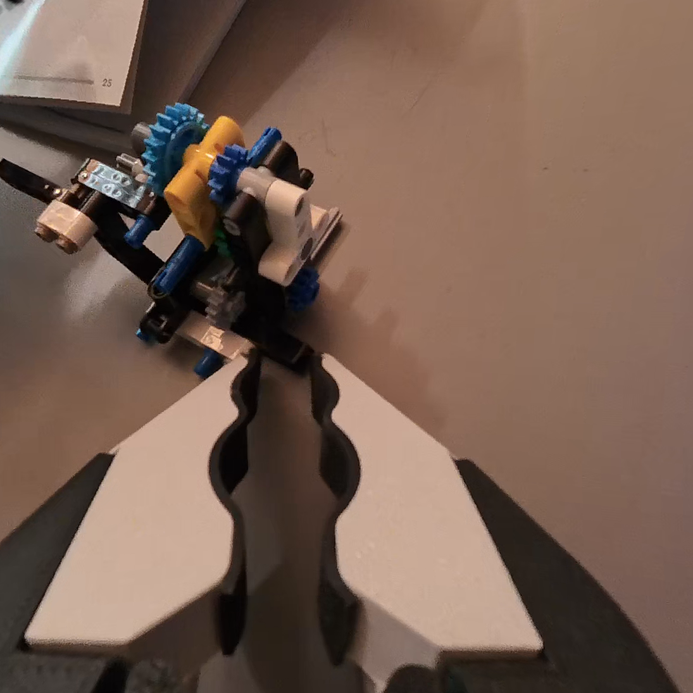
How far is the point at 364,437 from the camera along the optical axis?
0.099 meters

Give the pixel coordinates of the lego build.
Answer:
(212, 216)

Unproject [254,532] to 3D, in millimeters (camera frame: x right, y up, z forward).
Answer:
(-27, -55, 140)

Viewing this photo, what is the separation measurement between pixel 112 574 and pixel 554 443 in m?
0.126

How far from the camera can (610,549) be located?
140mm

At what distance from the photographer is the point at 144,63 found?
0.211 m

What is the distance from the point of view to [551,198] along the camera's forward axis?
18.5cm

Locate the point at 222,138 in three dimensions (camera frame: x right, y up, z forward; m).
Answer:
(-0.031, 0.048, 0.125)

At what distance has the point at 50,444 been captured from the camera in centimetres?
15.0

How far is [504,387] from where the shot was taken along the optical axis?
15.9cm

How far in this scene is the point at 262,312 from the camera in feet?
0.508

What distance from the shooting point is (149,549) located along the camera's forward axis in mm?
70

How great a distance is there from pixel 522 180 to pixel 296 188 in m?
0.100

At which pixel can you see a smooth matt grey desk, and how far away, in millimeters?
(600, 123), 196 millimeters

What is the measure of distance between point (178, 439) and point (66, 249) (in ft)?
0.250
